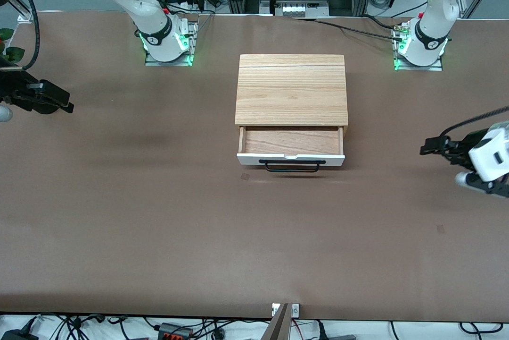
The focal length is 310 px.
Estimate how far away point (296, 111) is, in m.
0.952
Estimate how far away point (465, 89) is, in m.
1.219
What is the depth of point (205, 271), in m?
1.006
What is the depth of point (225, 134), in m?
1.166
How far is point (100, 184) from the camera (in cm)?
110.1
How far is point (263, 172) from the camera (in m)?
1.115
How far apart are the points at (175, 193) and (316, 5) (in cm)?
182.2
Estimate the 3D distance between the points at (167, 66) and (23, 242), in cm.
80.6
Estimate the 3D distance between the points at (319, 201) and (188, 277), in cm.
50.2
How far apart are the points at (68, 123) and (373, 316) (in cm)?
130.3
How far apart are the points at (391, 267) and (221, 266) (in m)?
0.559
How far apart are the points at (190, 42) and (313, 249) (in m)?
0.982
